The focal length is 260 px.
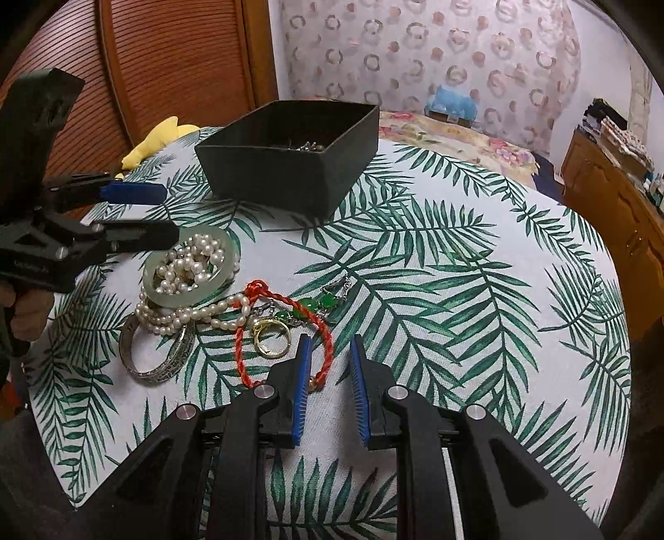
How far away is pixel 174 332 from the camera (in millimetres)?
133

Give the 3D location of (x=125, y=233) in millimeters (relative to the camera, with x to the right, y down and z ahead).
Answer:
(-106, -24, 100)

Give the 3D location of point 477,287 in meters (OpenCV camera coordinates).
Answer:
(0.095, 0.004, 0.146)

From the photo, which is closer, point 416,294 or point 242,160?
point 416,294

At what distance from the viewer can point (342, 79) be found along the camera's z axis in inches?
62.17

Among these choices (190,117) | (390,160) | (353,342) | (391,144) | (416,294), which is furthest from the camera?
(190,117)

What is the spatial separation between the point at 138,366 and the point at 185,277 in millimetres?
71

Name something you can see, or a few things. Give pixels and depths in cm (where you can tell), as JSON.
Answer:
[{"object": "black open box", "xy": [289, 153], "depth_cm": 15.0}, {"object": "round table", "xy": [478, 291], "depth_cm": 14.5}, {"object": "pale jade bangle", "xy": [189, 265]}, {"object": "pearl necklace", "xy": [187, 315]}, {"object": "green pendant", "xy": [318, 305], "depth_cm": 14.6}, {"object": "silver bangle", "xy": [159, 354]}]

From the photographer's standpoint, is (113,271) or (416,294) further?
(113,271)

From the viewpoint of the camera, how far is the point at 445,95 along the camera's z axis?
4.419 feet

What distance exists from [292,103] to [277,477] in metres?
0.324

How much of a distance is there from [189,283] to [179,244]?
4.0 cm

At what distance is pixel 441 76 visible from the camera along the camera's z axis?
1264 mm

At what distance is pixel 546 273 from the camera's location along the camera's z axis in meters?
0.148

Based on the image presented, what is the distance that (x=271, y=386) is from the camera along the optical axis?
0.079 m

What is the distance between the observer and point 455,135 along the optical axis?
952 mm

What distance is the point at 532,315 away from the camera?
0.130 metres
